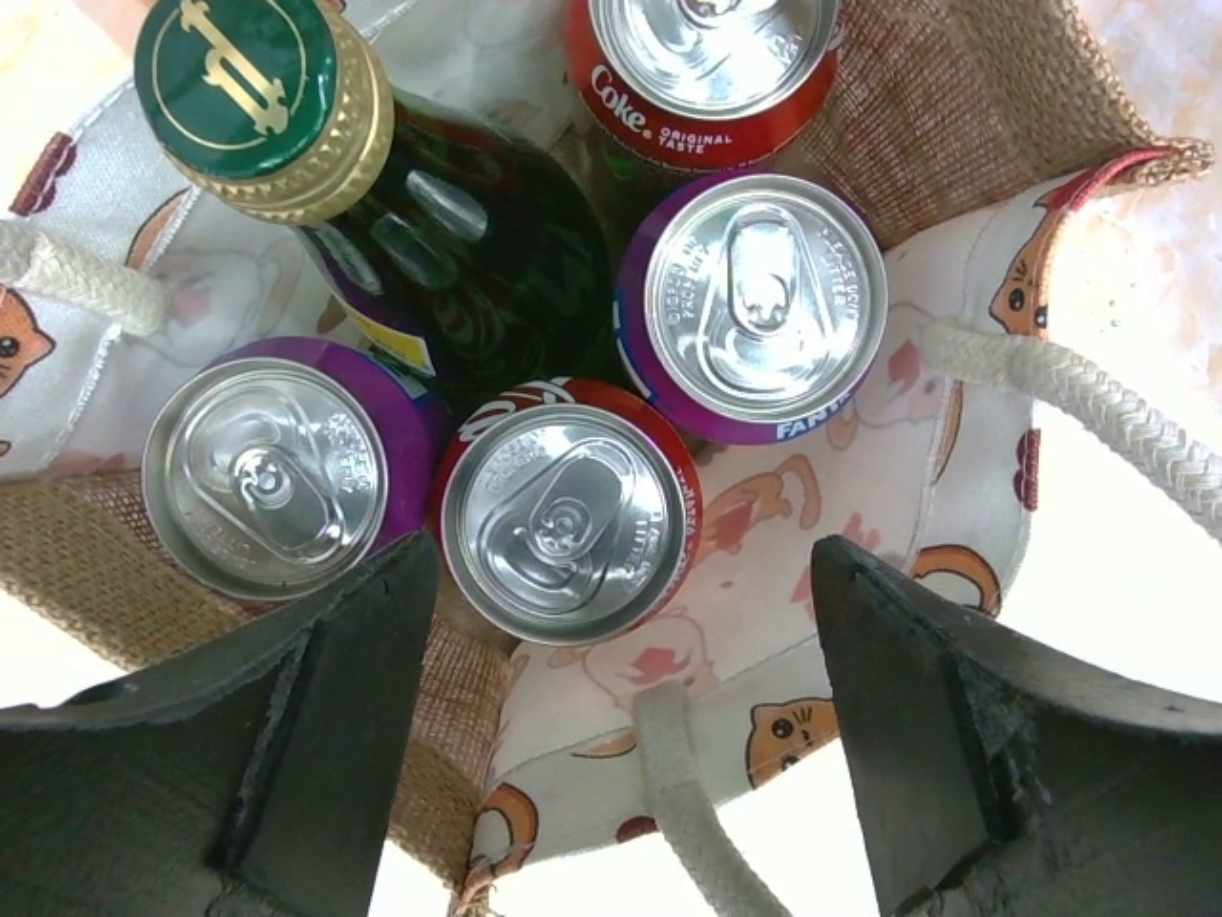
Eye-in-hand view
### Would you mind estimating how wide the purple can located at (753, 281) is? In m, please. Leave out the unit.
0.060

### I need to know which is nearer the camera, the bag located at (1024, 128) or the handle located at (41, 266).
handle

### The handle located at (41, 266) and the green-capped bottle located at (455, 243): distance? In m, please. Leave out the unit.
0.070

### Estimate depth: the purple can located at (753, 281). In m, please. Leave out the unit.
0.161

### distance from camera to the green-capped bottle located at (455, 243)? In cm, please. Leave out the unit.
14.7

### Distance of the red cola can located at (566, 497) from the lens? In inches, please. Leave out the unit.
6.4

